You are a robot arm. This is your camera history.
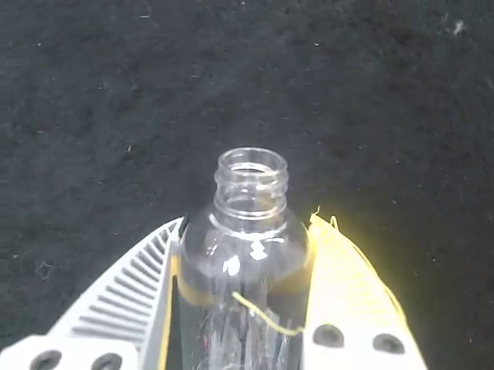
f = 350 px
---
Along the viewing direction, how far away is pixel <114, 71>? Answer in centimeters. Its depth is about 18.2 centimetres.
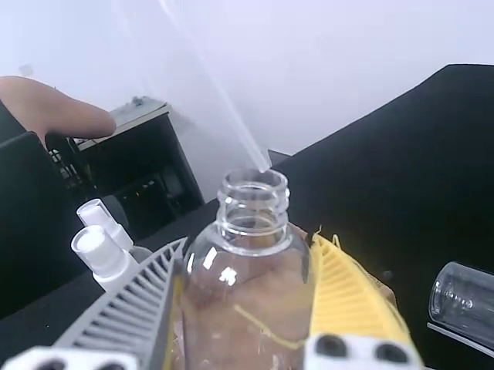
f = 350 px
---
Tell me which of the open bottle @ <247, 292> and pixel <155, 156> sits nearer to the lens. That would be the open bottle @ <247, 292>.
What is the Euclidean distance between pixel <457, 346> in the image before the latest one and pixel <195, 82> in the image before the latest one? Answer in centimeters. My estimate is 20.3 centimetres.
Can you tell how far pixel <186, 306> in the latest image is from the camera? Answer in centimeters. Roughly 11.2 centimetres.
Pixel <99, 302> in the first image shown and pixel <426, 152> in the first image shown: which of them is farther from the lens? Probably pixel <426, 152> in the first image shown.
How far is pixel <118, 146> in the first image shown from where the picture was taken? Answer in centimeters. Around 17.9 centimetres.
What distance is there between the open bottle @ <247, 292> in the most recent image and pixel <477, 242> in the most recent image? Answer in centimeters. Just about 28.1 centimetres.
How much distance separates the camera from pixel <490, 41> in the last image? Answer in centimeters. I'd say 63.1 centimetres.
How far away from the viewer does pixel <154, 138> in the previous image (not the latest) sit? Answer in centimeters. Around 18.1 centimetres.
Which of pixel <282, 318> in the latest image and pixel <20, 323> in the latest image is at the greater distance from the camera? Pixel <20, 323> in the latest image is the more distant one.
